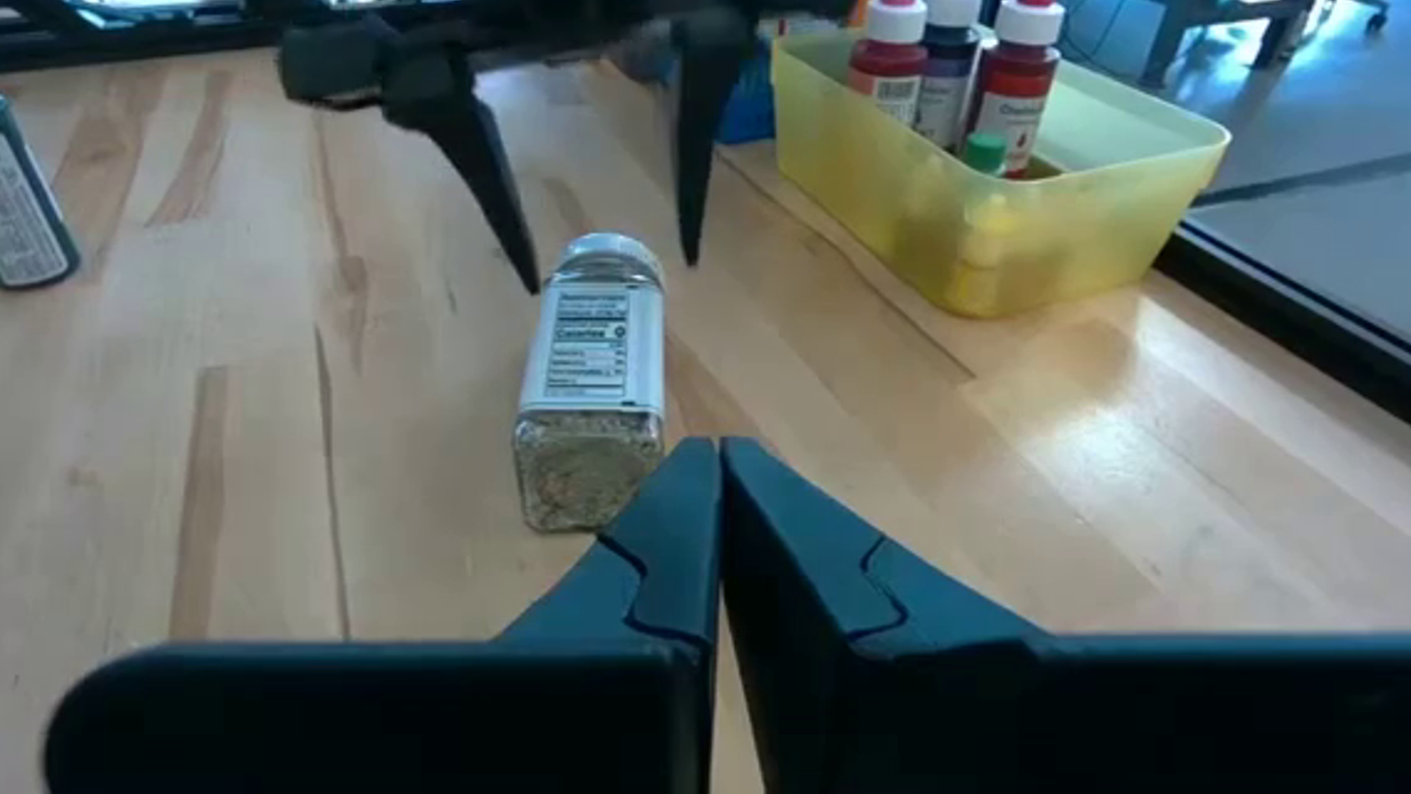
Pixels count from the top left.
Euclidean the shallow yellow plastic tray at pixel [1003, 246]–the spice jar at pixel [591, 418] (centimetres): 18.3
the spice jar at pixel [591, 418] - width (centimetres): 4.0
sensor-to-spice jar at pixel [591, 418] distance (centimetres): 22.4
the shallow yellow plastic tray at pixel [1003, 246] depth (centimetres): 30.9
